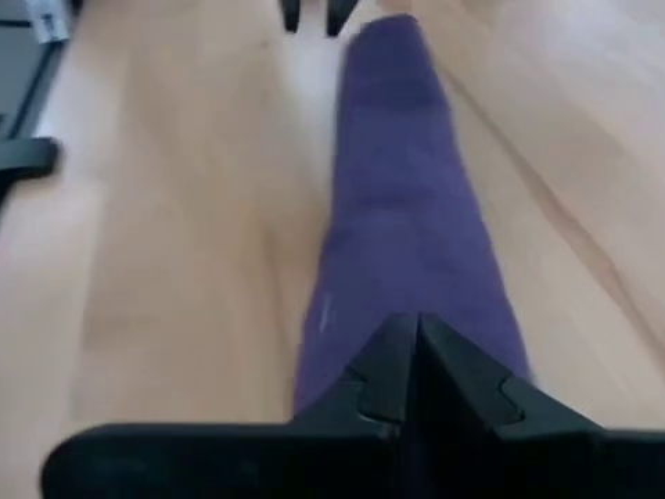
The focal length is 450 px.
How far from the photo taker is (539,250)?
16.6cm

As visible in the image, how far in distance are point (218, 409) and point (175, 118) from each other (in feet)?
0.580

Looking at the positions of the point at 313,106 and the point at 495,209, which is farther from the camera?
the point at 313,106

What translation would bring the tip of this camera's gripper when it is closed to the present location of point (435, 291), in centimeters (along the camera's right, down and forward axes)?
(0.8, -0.7, 1.4)

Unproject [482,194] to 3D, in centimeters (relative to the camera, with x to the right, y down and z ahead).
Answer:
(6.5, -2.4, 19.0)

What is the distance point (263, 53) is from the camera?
301mm

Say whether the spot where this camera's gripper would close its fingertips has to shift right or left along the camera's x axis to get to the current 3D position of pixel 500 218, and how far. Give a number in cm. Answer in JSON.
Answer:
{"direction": "right", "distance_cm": 4.9}

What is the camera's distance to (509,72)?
0.830 feet

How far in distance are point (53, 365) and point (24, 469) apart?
0.034m

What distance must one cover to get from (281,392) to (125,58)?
0.275 metres

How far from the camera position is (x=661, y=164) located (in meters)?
0.189

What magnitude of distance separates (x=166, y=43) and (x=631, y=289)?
32.3 centimetres

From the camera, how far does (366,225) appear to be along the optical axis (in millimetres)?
144

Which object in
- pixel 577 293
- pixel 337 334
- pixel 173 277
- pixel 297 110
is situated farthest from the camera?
pixel 297 110

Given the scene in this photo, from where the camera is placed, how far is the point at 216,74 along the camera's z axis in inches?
11.36

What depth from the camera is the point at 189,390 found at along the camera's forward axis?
5.84 inches

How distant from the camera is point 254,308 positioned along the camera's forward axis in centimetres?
16.6

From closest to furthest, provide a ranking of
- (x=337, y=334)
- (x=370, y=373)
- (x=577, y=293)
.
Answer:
1. (x=370, y=373)
2. (x=337, y=334)
3. (x=577, y=293)

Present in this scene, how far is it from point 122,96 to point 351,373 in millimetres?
270

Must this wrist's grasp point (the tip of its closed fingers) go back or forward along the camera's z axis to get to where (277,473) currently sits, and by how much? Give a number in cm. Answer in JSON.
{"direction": "back", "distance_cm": 7.1}

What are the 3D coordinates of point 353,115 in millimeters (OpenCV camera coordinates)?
(10, -59, 199)

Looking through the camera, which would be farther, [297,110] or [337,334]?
[297,110]

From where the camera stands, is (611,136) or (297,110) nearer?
(611,136)

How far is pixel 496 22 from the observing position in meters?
0.296

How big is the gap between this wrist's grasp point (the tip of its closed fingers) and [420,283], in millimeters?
19

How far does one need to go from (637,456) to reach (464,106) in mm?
227

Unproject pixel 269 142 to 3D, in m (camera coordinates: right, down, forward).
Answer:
(-0.031, -0.055, 0.234)
